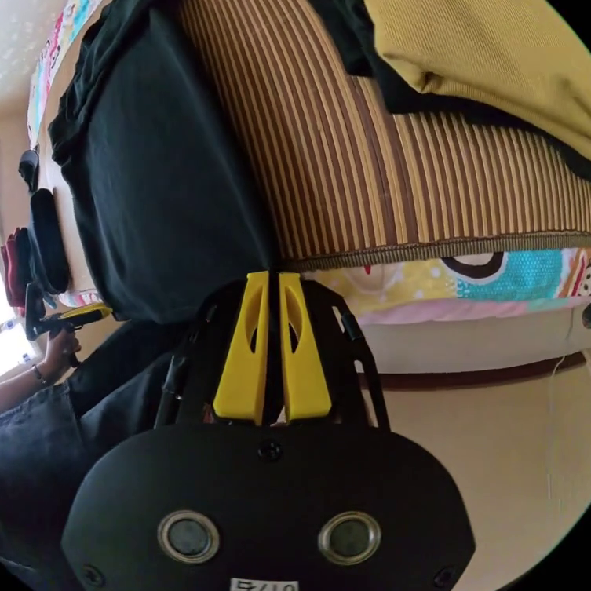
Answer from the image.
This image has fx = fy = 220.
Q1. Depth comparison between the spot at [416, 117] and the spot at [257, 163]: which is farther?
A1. The spot at [257, 163].

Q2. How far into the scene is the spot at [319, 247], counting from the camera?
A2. Approx. 140 millimeters.

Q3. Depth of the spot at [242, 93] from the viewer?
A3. Approx. 110 millimeters.

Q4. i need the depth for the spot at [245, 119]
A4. Approx. 119 millimeters.

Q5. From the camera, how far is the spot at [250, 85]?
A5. Approx. 105 millimeters.

